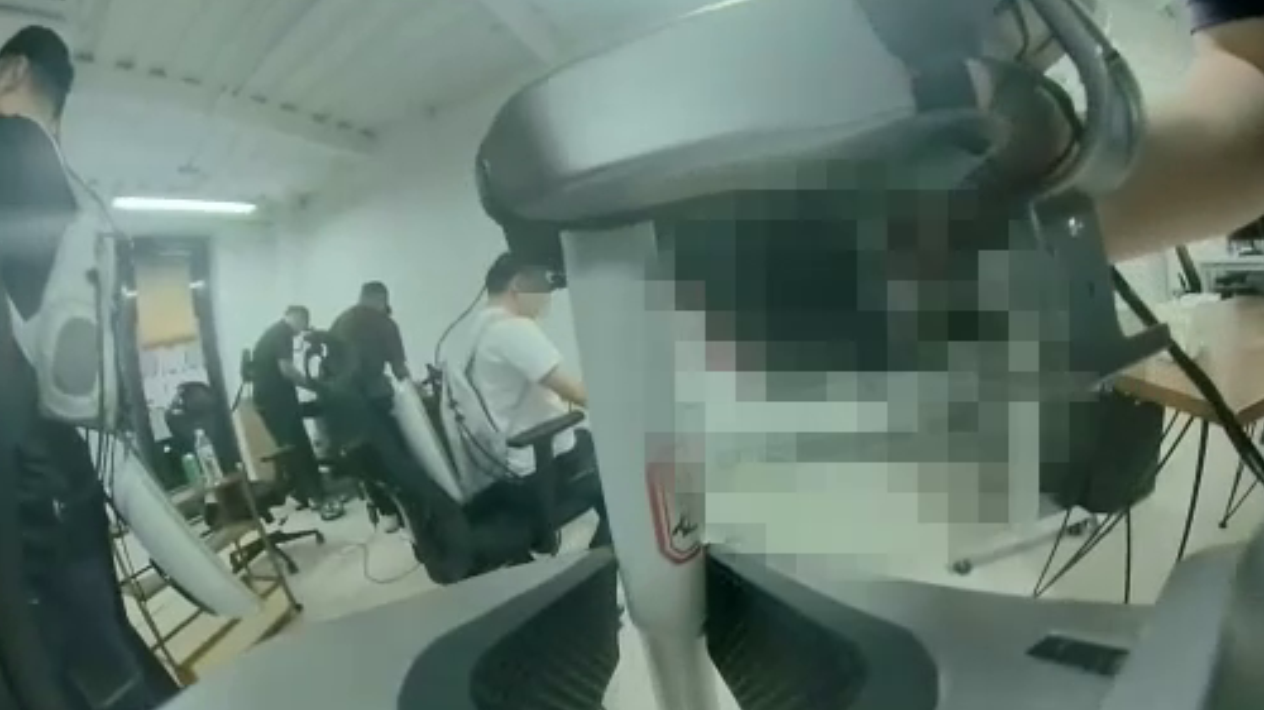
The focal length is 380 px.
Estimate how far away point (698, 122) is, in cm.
6.2
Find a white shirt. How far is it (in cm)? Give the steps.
Position in the image: (499, 367)
Opposite edges: (494, 309), (517, 474)
Size in the image = sqrt((517 - 494)^2 + (474 - 309)^2) = 167 px
Real size: about 52.4 cm
Distance = focal length * real size / size in the image = 380 * 52.4 / 167 = 119.2 cm
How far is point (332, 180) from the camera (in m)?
2.773
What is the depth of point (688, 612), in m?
0.096
